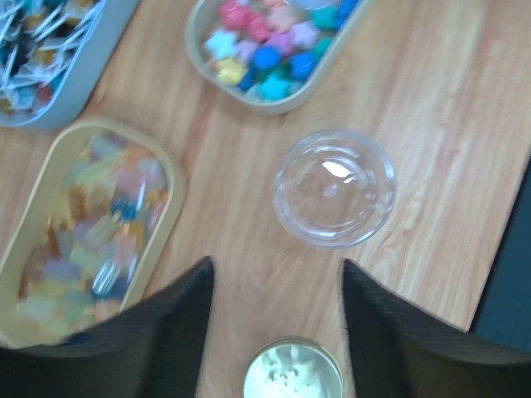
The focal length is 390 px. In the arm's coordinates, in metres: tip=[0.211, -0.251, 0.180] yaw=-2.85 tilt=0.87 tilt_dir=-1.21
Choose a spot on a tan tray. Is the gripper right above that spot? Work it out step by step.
Tan tray: pixel (14, 328)
Spot straight below the gripper: (296, 239)
Offset right in the image ≈ -0.227 m
Offset up in the image ≈ -0.073 m
Image right, in the arm's axes = (cos(yaw), sin(yaw)) = (cos(-2.85), sin(-2.85)) = (-0.958, -0.287)
Image up, in the arm's axes = (-sin(yaw), cos(yaw)) = (0.287, -0.958)
Move = offset right · image right + offset up · image up = -0.227 · (-0.958, -0.287) + (-0.073) · (0.287, -0.958) = (0.197, 0.135) m
Goal = tip + move = (0.211, -0.251) + (0.197, 0.135) = (0.408, -0.116) m
Length of the move = √(0.197² + 0.135²) = 0.239 m
Lined up (within 0.02 m)? 0.239 ≥ 0.02, so no
